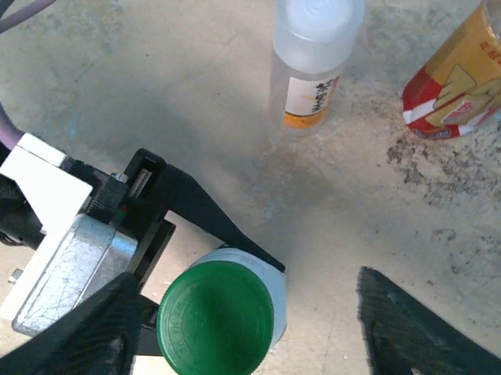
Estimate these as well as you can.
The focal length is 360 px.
Which side edge of the image does the green cap at pixel 217,310 manage to be nearer to than the white bottle at pixel 320,4, left or right? Answer: Left.
If the white bottle at pixel 320,4 slid a bit leftward in the camera's view, would the room between it and the gripper become larger or smaller? Answer: Smaller.
If a printer prints this photo starting from its top edge, which of the green cap at pixel 217,310 or the white bottle at pixel 320,4 gets printed first? Answer: The white bottle.
If the photo were read like a map with north at the top, which of the green cap at pixel 217,310 or the white bottle at pixel 320,4 would be further north? Answer: The white bottle.
